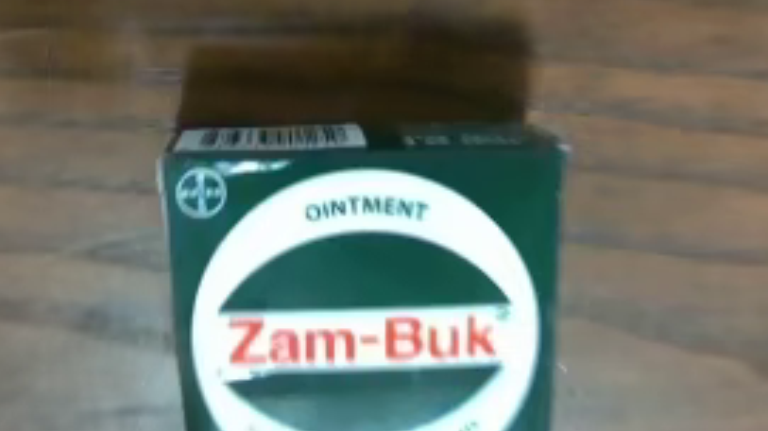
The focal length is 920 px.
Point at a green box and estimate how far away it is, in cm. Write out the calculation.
Pixel: (364, 239)
Endpoints: (174, 318), (554, 308)
Span in pixels = sqrt((554 - 174)^2 + (318 - 308)^2) = 380 px
True span: about 6.1 cm
Depth = focal length * true span / span in pixels = 920 * 6.1 / 380 = 14.8 cm
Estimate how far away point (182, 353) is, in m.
0.148
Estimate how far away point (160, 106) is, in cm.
16.8
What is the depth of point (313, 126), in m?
0.163
